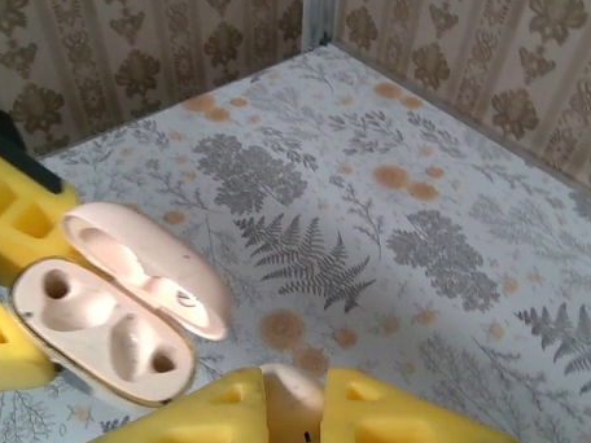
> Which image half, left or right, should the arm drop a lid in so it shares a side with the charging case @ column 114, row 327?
Left.
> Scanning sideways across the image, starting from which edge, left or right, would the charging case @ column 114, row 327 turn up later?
Right.
